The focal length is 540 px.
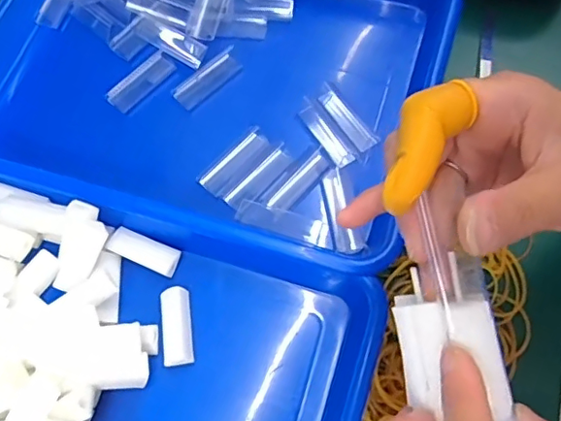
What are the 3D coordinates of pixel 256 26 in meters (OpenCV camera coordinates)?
(-0.019, -0.144, 0.426)

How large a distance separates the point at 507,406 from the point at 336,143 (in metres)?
0.218

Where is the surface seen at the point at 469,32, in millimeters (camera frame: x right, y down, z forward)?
(150, -142, 433)

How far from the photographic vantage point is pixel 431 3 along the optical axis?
41.8 cm

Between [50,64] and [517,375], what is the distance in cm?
40.3

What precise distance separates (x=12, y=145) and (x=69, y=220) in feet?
0.320

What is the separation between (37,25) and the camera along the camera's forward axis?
0.433m

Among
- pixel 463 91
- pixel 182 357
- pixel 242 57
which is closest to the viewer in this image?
pixel 463 91

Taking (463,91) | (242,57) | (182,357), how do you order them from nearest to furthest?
(463,91), (182,357), (242,57)

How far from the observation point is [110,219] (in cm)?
36.0

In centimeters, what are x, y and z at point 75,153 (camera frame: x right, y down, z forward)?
(-14.6, -4.0, 38.8)

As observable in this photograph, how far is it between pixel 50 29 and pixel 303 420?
353 mm

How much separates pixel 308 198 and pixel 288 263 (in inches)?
2.13

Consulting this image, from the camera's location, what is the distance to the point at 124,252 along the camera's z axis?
0.351 metres

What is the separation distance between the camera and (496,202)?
0.194m

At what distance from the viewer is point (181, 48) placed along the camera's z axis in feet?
1.323

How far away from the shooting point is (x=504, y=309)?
1.121ft

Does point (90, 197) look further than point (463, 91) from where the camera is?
Yes

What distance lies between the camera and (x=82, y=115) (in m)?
0.406

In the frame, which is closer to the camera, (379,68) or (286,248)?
(286,248)

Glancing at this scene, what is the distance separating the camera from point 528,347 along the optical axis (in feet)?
1.103

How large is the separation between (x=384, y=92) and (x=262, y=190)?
0.124 m

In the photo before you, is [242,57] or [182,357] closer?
[182,357]
